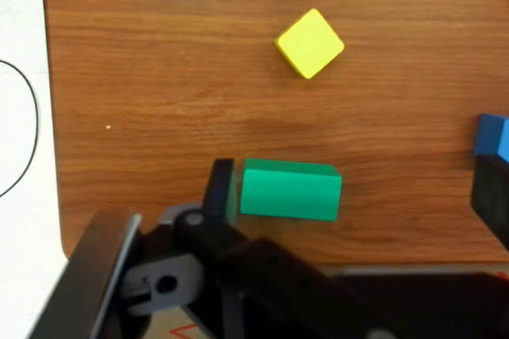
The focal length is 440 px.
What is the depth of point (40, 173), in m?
1.030
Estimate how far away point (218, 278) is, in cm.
9.6
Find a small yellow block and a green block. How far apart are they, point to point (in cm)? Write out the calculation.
Small yellow block: at (310, 44), depth ~ 24.6 cm
Green block: at (288, 191), depth ~ 25.0 cm
Gap across the image ~ 8.4 cm
Depth gap = 25.0 - 24.6 = 0.4 cm
Straight-line distance = sqrt(gap across the image**2 + depth gap**2) = sqrt(8.4**2 + 0.4**2) = 8.4 cm
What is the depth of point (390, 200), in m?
0.300
